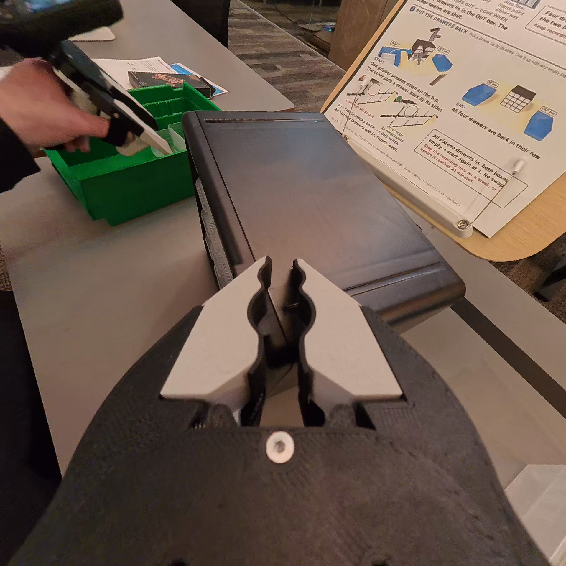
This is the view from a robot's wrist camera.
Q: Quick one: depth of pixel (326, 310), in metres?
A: 0.092 metres
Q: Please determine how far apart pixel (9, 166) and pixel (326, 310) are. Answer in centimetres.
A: 40.0 centimetres
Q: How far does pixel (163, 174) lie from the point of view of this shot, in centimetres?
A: 39.1 centimetres
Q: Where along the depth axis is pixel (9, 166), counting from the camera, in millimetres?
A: 270 millimetres
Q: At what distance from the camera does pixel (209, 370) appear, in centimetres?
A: 6.9 centimetres
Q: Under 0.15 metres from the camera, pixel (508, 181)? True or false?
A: false
